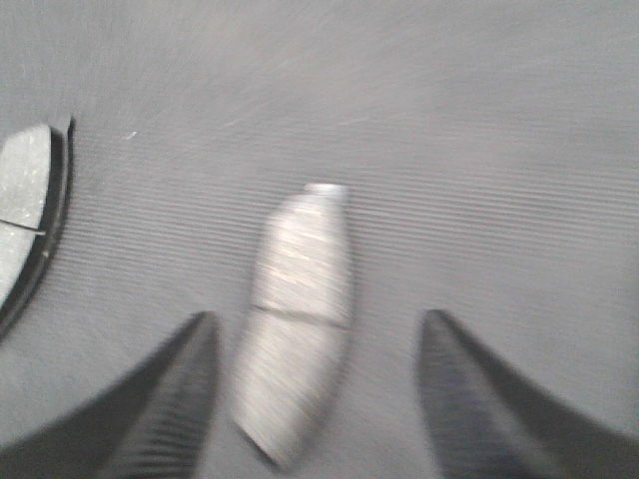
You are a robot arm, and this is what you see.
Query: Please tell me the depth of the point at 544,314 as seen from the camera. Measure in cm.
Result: It's roughly 19.5 centimeters from the lens.
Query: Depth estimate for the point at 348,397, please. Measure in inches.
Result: Looks like 8.0 inches.
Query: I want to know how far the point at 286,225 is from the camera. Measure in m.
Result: Maybe 0.215 meters.
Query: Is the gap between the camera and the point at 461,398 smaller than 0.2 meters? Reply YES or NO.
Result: YES.
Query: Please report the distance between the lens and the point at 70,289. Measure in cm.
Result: Estimated at 23.7 centimeters.
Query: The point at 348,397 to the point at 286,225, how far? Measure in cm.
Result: Approximately 7.7 centimeters.
